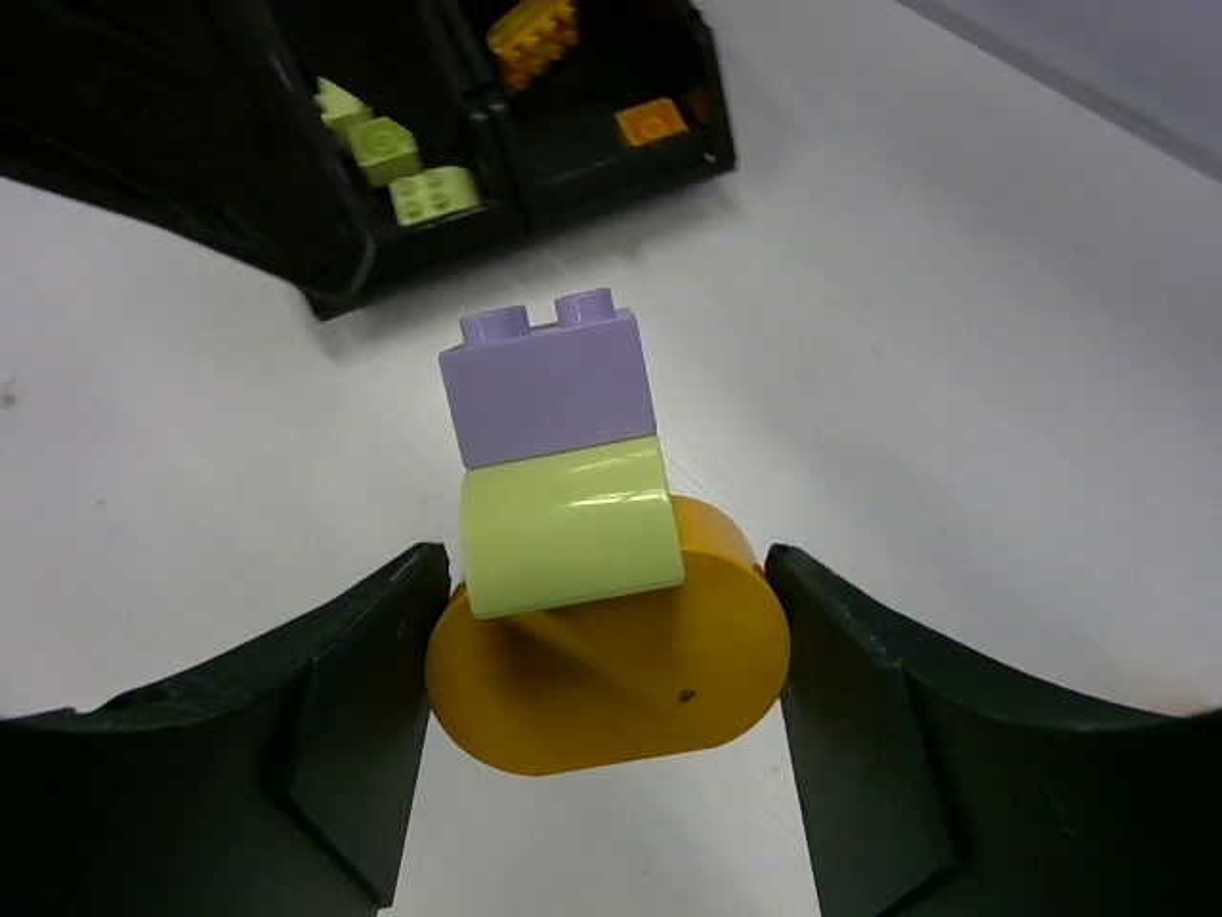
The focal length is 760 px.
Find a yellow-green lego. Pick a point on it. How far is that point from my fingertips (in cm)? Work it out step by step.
Where the fingertips would meet: at (604, 561), depth: about 14.9 cm
Yellow-green lego: at (384, 144), depth: about 43.2 cm
Ahead = object depth - fingertip depth = 43.2 - 14.9 = 28.3 cm
Right of the fingertips: about -12.7 cm
Down from the fingertips: about -20.1 cm
Total distance = sqrt(ahead^2 + right^2 + down^2) = sqrt(28.3^2 + (-12.7)^2 + (-20.1)^2) = 37.0 cm
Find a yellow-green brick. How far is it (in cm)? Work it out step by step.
Pixel: (566, 526)
Edge pixels: (463, 547), (670, 509)
Size in pixels = sqrt((670 - 463)^2 + (547 - 509)^2) = 210 px
True size: about 3.1 cm
Distance = focal length * true size / size in pixels = 760 * 3.1 / 210 = 11.2 cm
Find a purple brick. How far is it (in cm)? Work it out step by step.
Pixel: (562, 386)
Edge pixels: (448, 396), (643, 358)
Size in pixels = sqrt((643 - 448)^2 + (396 - 358)^2) = 199 px
True size: about 3.1 cm
Distance = focal length * true size / size in pixels = 760 * 3.1 / 199 = 11.8 cm
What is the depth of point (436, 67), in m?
0.18
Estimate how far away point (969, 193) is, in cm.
42.1
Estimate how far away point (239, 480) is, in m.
0.39
